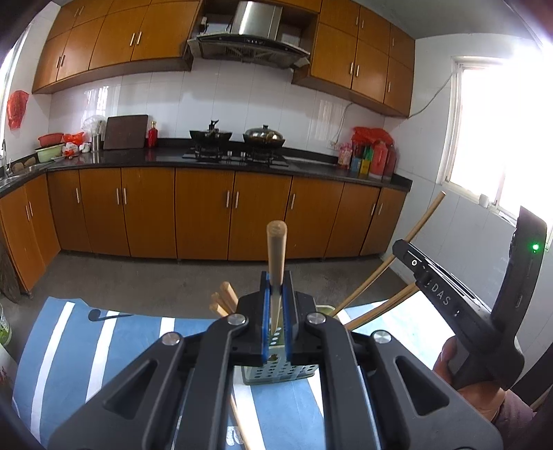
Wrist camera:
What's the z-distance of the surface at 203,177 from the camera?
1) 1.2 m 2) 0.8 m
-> 1)
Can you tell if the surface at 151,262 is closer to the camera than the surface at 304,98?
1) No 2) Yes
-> 2)
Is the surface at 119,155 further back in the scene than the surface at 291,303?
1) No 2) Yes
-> 2)
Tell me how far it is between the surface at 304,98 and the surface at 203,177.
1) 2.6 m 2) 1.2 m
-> 2)
